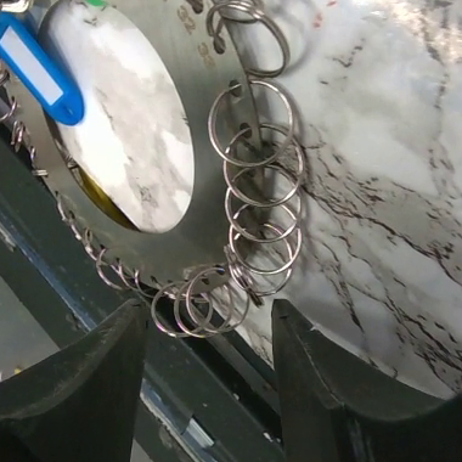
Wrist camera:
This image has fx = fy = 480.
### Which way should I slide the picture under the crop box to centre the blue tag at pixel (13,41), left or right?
right

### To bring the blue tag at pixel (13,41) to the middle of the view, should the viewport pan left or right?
left

